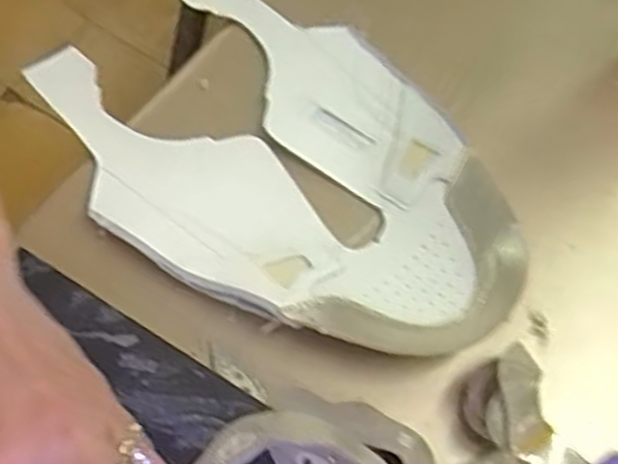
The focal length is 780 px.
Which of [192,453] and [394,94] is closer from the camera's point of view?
[192,453]

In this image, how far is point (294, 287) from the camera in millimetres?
351

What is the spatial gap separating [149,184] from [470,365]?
172mm

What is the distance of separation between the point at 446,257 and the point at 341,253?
0.170 feet

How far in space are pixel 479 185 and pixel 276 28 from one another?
14.5cm

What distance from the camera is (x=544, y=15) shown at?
1.746 feet

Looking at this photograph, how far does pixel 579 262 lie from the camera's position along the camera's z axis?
1.302 ft

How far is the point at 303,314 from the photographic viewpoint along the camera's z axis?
340 mm

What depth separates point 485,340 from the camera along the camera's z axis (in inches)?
13.61

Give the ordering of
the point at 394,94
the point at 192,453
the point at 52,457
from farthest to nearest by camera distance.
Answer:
the point at 394,94 → the point at 192,453 → the point at 52,457

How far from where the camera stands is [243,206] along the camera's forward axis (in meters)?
0.38

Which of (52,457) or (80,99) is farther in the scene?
(80,99)

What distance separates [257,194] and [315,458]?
141 mm

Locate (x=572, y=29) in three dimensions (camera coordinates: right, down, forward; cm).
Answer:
(17.1, -13.0, 52.9)

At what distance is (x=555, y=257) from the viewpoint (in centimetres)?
39.6

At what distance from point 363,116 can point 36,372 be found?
0.23m

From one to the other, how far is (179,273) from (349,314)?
7.8 cm

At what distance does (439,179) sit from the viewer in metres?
0.40

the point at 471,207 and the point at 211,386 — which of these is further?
the point at 471,207

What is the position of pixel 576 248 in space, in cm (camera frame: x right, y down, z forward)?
(13.4, 0.9, 40.0)

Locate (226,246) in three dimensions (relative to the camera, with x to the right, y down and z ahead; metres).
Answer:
(-0.039, 0.007, 0.363)

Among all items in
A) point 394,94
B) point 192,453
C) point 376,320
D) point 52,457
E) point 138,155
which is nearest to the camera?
point 52,457

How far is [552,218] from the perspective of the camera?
0.41 m
